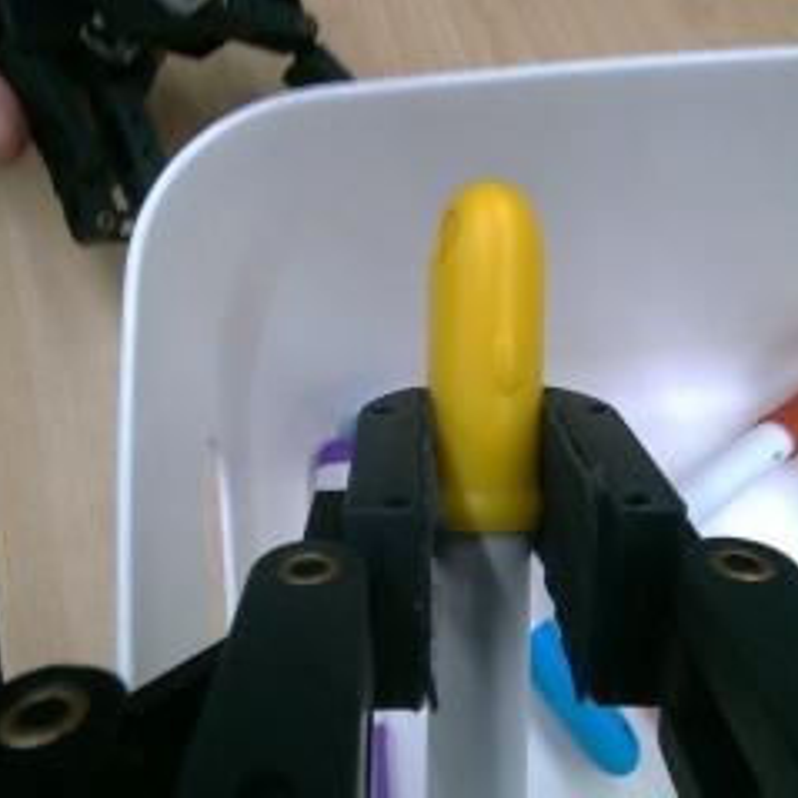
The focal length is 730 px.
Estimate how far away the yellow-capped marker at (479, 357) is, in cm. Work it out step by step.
Actual span ≈ 1.5 cm
Opposite edges: (429, 357), (542, 357)
Span in the image = 542 − 429 = 113 px
Depth = focal length × actual span / span in the image = 730 × 1.5 / 113 = 9.7 cm
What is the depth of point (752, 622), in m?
0.061
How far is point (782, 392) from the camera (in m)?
0.266
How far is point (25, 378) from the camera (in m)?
0.258
